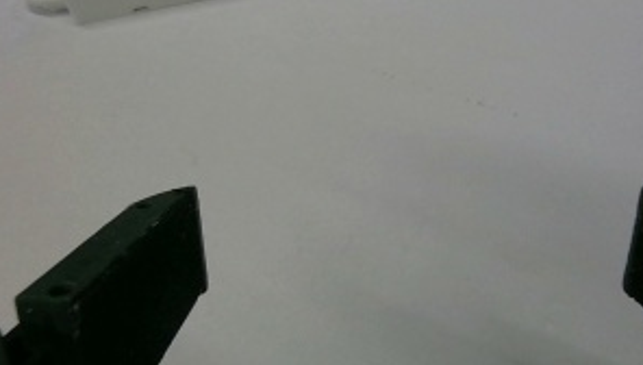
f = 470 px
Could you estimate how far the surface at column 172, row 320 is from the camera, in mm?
84
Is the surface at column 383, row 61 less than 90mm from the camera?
No
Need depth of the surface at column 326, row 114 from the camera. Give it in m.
0.199
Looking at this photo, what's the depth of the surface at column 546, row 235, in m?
0.142
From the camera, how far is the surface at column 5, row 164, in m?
0.218
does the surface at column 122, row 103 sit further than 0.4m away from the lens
No
